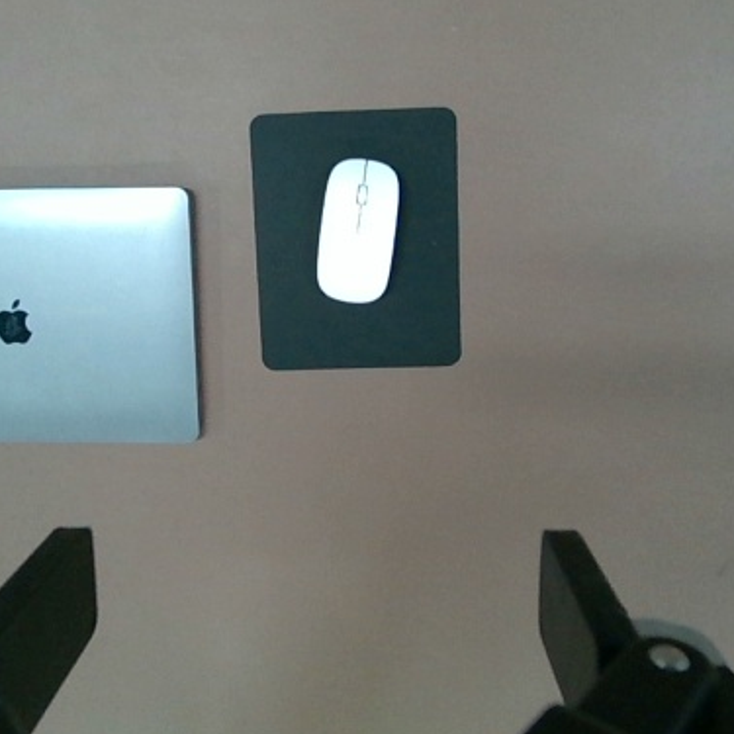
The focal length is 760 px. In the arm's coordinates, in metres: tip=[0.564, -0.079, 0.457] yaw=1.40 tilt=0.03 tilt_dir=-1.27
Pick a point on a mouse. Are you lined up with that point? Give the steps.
Mouse: at (365, 190)
Where the gripper would land: (366, 301)
Error right in the image ≈ 0.001 m
Error up in the image ≈ 0.089 m
Image right, in the arm's axes = (cos(yaw), sin(yaw)) = (cos(1.40), sin(1.40)) = (0.170, 0.985)
Image up, in the arm's axes = (-sin(yaw), cos(yaw)) = (-0.985, 0.170)
Move = error right × image right + error up × image up = 0.001 × (0.170, 0.985) + 0.089 × (-0.985, 0.170) = (-0.087, 0.016) m
New position = tip + move = (0.564, -0.079) + (-0.087, 0.016) = (0.477, -0.063) m
Length of the move = √((-0.087)² + 0.016²) = 0.088 m
Lined up (within 0.02 m)? 0.088 ≥ 0.02, so no
